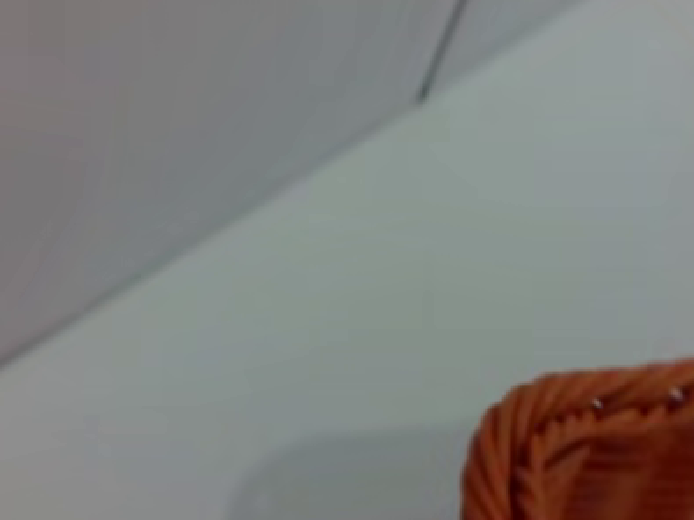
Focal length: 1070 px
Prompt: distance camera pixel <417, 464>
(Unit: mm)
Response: It's 311 millimeters away.

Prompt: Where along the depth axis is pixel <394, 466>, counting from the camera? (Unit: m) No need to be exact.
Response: Close to 0.31 meters.

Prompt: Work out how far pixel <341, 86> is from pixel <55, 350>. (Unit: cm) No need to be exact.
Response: Approximately 12 centimeters.

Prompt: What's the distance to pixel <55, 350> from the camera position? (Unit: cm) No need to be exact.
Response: The depth is 30 centimeters.

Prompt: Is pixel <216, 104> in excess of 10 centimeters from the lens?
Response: Yes

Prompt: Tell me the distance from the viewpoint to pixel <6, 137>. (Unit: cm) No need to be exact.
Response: The depth is 23 centimeters.

